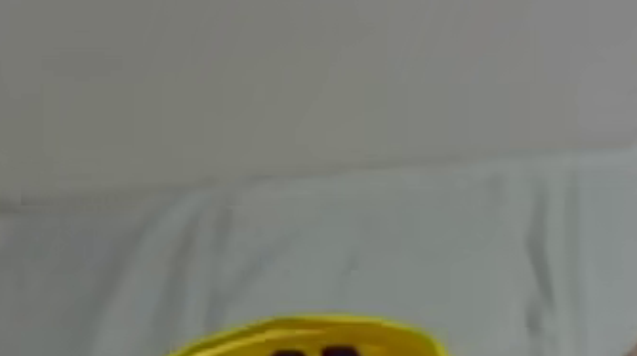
<question>Checking: how far is pixel (399, 166) from my camera right now?</question>
<answer>74.9 centimeters</answer>
<question>is pixel (71, 2) nearer to camera compared to pixel (624, 345)</question>
<answer>nope</answer>
<question>If I'm looking through this camera, how far away is pixel (44, 221)?</question>
<answer>74.9 centimeters</answer>
<question>I need to know: is pixel (250, 149) nearer the camera than pixel (0, 337) is?</question>
<answer>nope</answer>
<question>Estimate, in the real 3D scene, the distance from pixel (0, 337) to pixel (616, 25).</question>
<answer>65.4 centimeters</answer>
